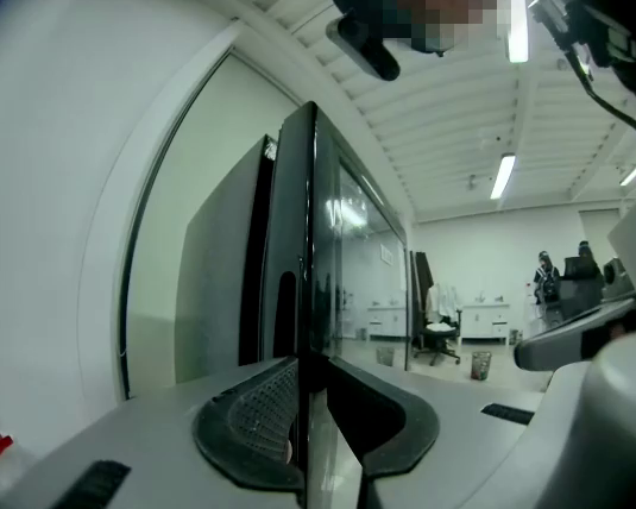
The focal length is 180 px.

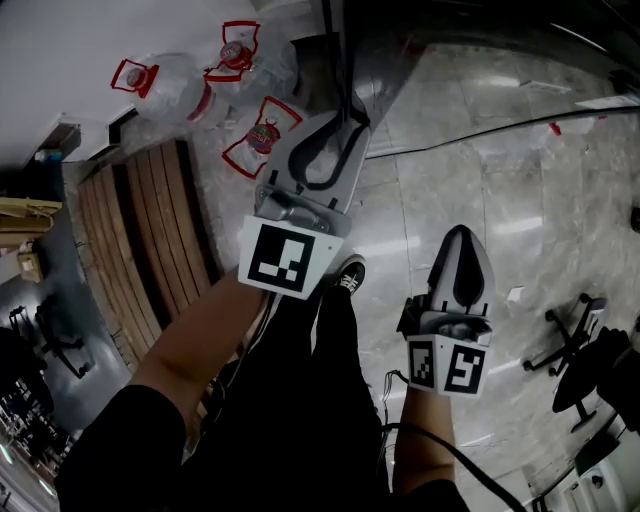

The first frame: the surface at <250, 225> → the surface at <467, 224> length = 4.9 meters.
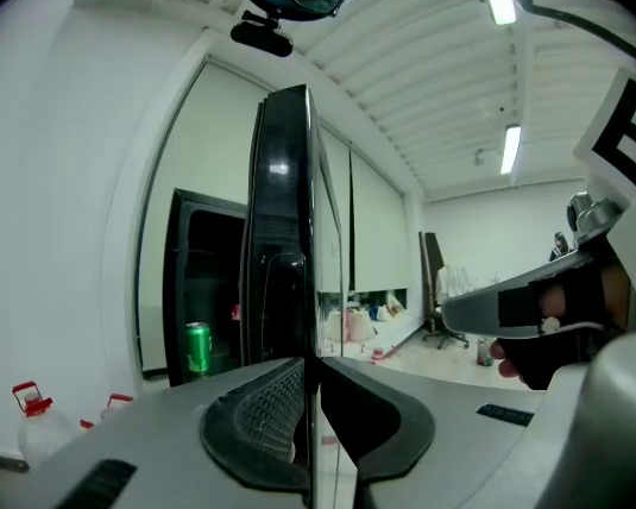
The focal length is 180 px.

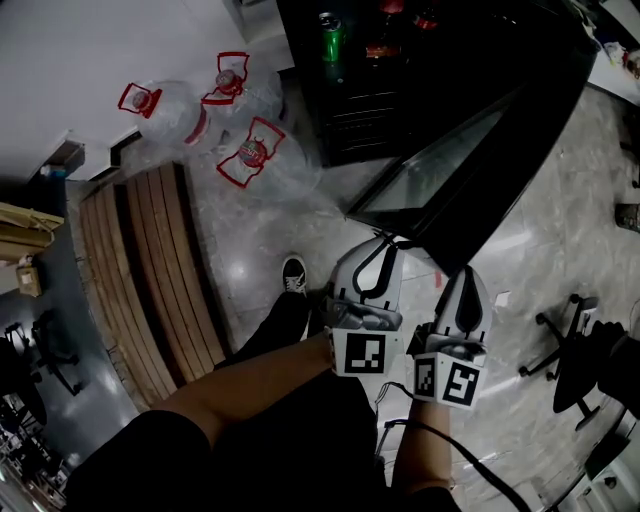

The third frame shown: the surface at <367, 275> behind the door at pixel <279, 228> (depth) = 2.0 meters.
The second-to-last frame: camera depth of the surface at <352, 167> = 2.2 meters.
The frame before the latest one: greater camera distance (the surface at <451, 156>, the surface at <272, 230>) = The surface at <451, 156>.
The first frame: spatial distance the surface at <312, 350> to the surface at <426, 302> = 3.6 meters.
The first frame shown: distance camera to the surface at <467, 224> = 3.5 meters.
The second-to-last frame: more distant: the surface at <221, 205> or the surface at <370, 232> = The surface at <370, 232>.
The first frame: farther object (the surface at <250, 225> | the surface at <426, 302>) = The surface at <426, 302>.
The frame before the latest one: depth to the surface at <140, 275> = 0.6 meters.
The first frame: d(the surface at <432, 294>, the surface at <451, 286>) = 0.4 meters.
